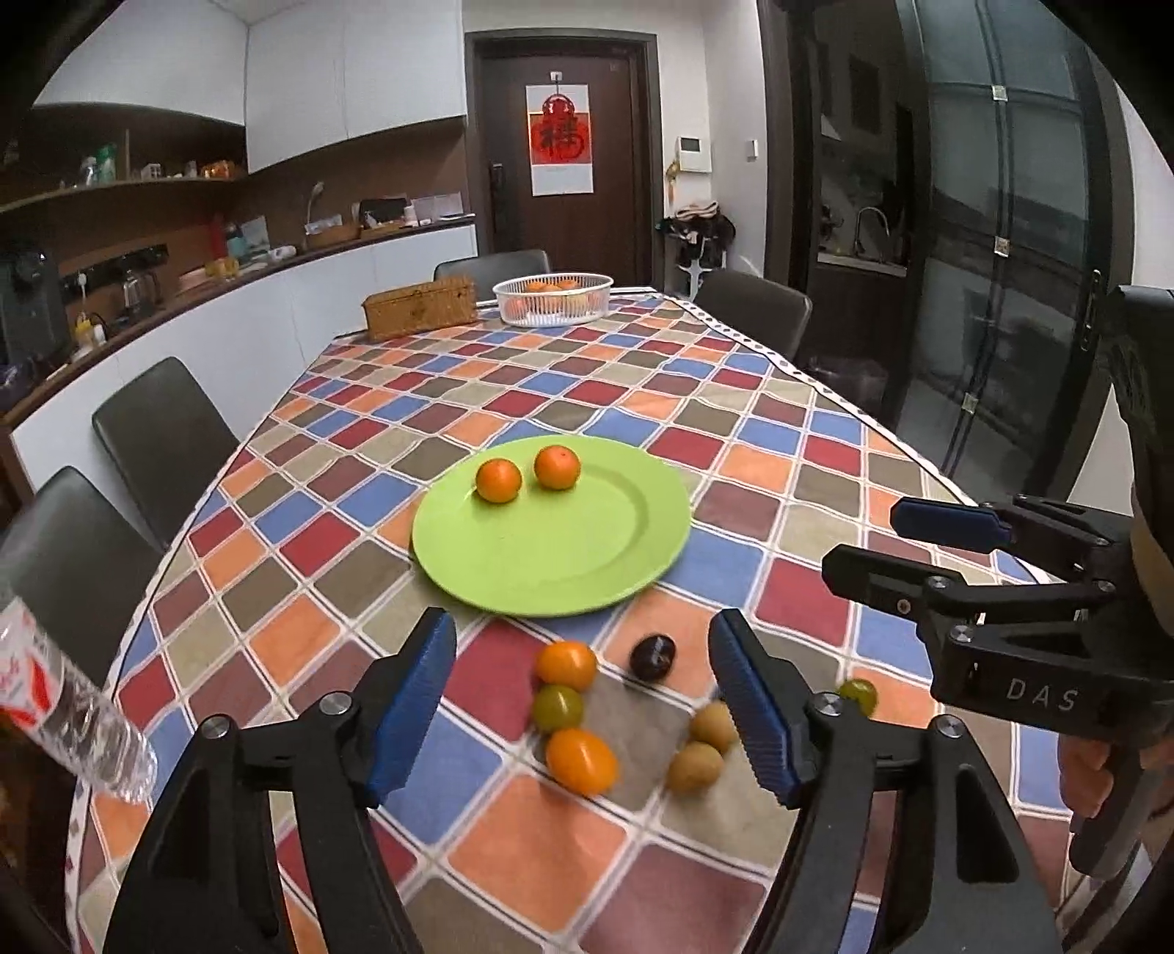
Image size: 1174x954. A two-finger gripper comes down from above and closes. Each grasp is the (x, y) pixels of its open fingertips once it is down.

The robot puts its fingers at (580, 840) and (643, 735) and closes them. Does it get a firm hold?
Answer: No

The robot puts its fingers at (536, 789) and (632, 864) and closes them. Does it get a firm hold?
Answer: No

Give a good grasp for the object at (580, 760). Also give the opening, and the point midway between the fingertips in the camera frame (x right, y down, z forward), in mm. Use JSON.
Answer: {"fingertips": [[551, 804], [610, 734]], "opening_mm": 51, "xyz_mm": [0, 137, 201]}

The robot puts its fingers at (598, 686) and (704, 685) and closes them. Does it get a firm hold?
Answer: No

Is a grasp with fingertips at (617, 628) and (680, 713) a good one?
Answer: Yes

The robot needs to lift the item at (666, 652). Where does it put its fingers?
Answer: [[610, 660], [693, 670]]

